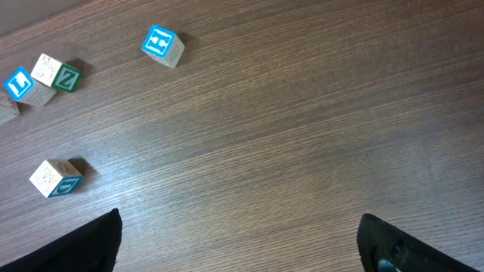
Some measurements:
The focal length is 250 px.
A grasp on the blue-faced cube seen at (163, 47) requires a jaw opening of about 4 centimeters.
